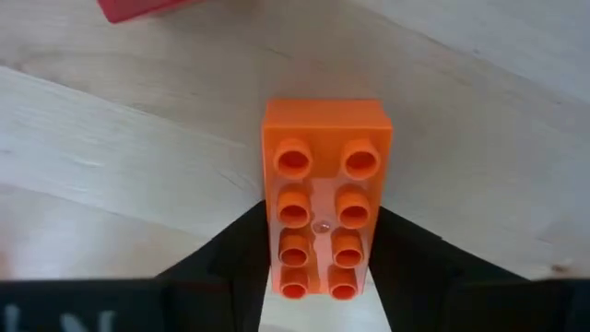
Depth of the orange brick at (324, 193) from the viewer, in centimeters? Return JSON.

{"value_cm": 8.2}

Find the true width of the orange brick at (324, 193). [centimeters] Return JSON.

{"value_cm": 3.2}

